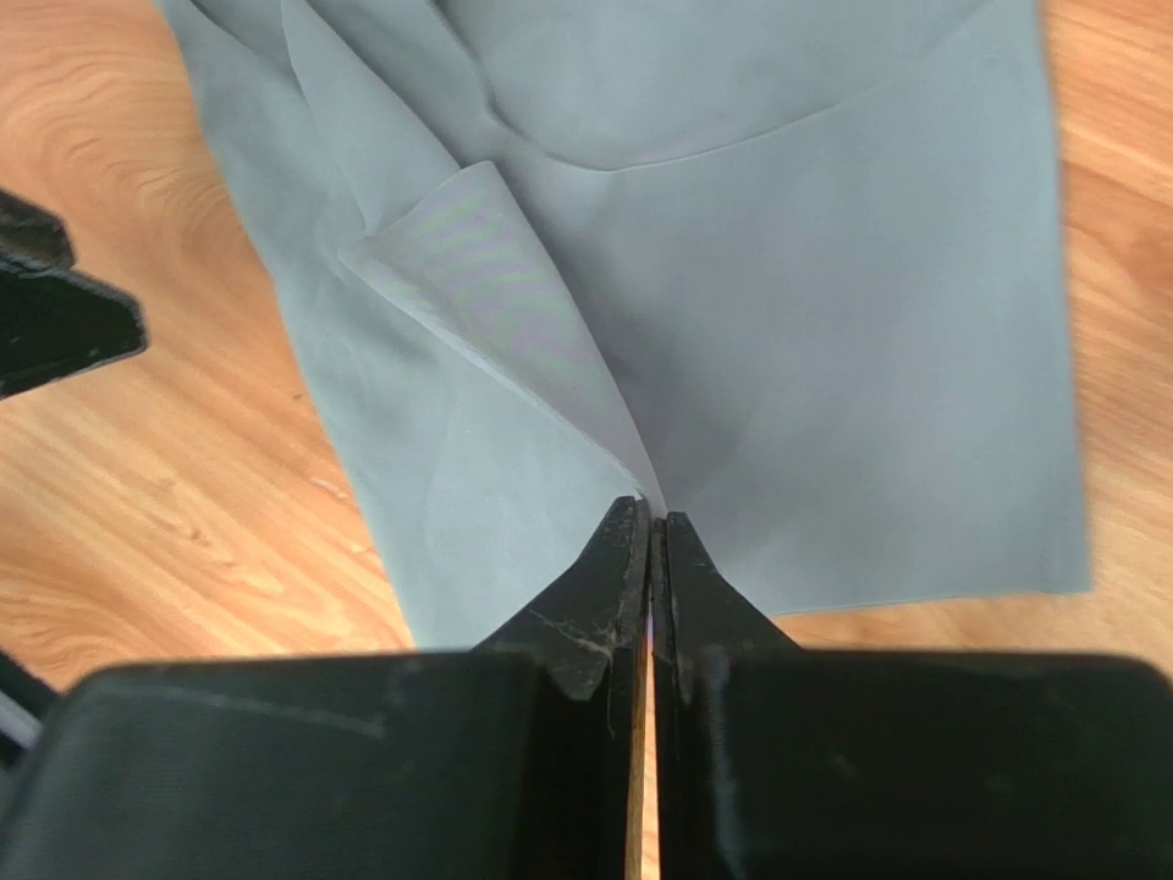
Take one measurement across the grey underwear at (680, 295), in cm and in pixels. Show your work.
Real size: about 19.9 cm
Endpoints: (286, 325), (1063, 266)
Apparent size = sqrt((1063 - 286)^2 + (325 - 266)^2) = 779 px
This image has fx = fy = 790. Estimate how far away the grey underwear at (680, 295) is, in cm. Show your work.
Distance from the camera = focal length * real size / apparent size = 790 * 19.9 / 779 = 20.2 cm
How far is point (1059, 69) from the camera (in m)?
0.164
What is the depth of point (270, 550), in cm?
23.4
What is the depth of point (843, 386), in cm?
18.3
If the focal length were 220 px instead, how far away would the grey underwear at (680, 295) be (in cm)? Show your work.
Distance from the camera = focal length * real size / apparent size = 220 * 19.9 / 779 = 5.6 cm
